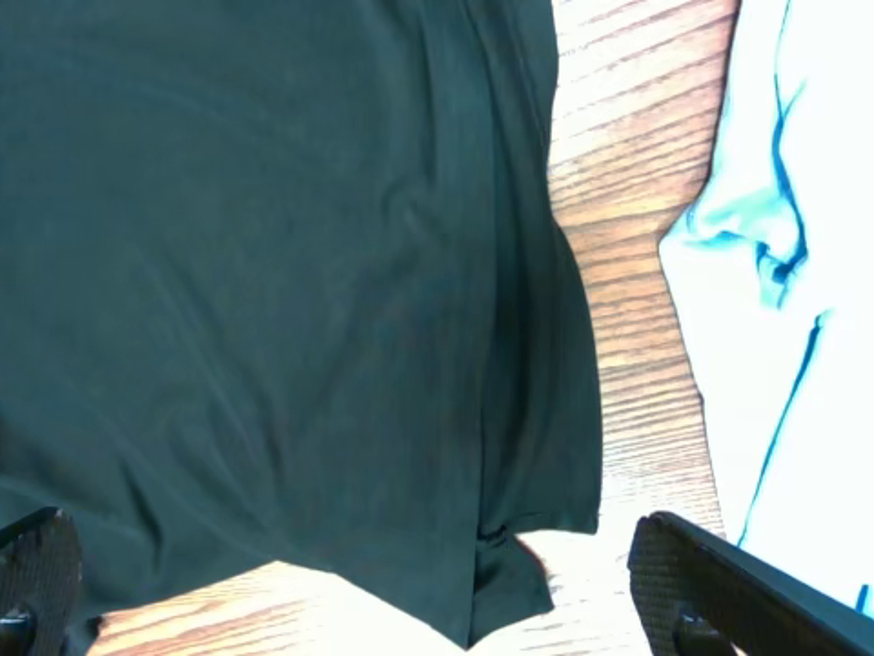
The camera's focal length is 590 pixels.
> Estimate the distance from the camera to the black cloth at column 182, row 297. In centimetres, please. Roughly is fine.
About 30 cm from the camera.
> Do we move right or left to line up with the light blue fabric garment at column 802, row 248?
right
> Please check if the fingers are aligned to the black cloth within 5 cm.
no
> Distance the end effector must still advance to draw even with the light blue fabric garment (centimetres)? Roughly is fine.
Looks like 13 cm.
